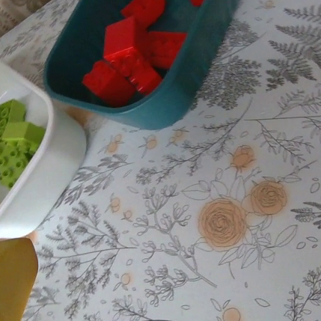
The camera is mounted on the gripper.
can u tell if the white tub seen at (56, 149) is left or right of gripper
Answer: left
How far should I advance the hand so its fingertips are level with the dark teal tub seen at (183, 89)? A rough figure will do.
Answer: approximately 18 cm
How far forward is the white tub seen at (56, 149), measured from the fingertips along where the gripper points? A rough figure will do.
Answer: approximately 17 cm
